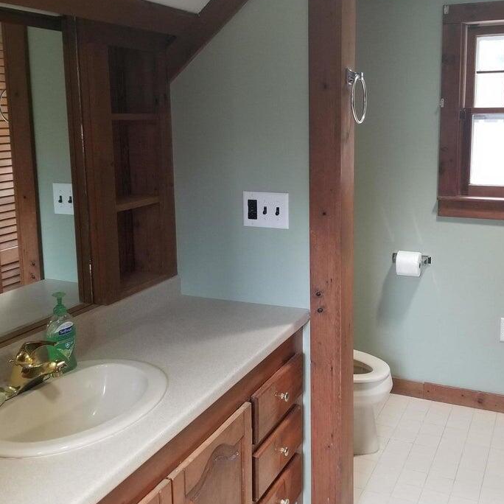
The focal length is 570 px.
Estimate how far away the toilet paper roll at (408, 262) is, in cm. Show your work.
Opposite edges: (394, 264), (421, 264)
Real size ≈ 13.3 cm
Size in pixels = 421 − 394 = 27 px
Depth = focal length × real size / size in pixels = 570 × 13.3 / 27 = 280.8 cm
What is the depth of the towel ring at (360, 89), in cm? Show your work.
Opposite edges: (351, 69), (360, 125)
Real size ≈ 16.6 cm
Size in pixels = √((360 − 351)² + (125 − 69)²) = 57 px
Depth = focal length × real size / size in pixels = 570 × 16.6 / 57 = 166.0 cm
